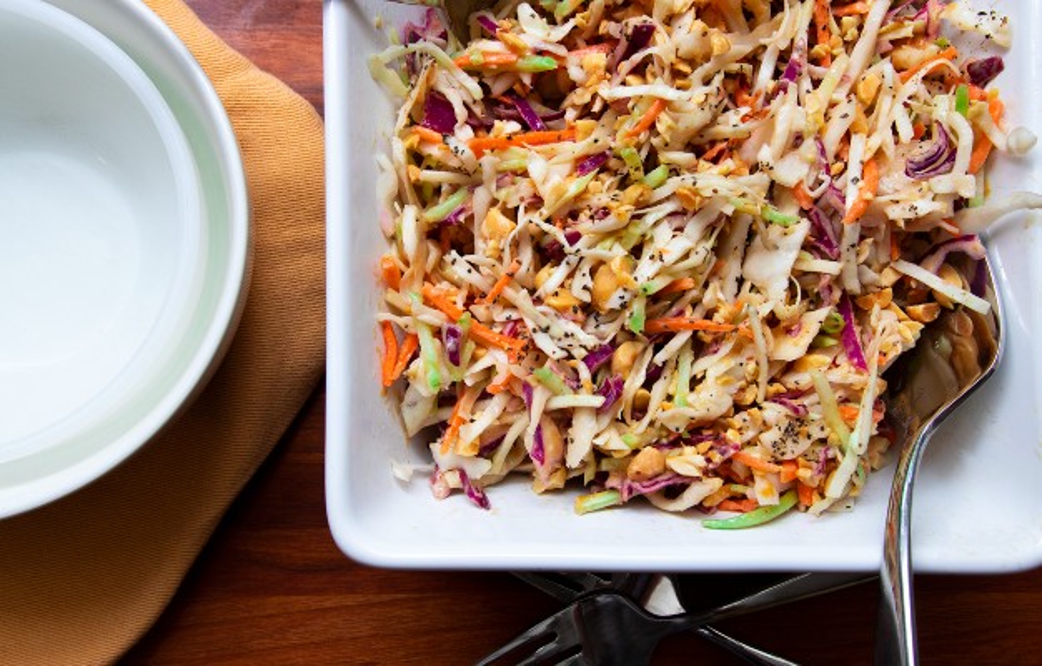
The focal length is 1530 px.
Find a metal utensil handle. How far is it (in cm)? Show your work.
Position in the image: (786, 593)
Opposite edges: (698, 618), (874, 573)
Size in pixels = √((874 - 698)² + (618 - 573)²) = 182 px
Physical size ≈ 6.8 cm
Distance = focal length · physical size / size in pixels = 1530 · 6.8 / 182 = 57.2 cm
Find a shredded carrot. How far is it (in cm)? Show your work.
Position in the image: (520, 140)
Opposite edges: (468, 145), (575, 134)
Size in pixels = √((575 - 468)² + (145 - 134)²) = 108 px
Physical size ≈ 3.7 cm
Distance = focal length · physical size / size in pixels = 1530 · 3.7 / 108 = 52.4 cm
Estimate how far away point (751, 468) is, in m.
0.524
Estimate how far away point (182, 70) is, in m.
0.528
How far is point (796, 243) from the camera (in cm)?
51.7
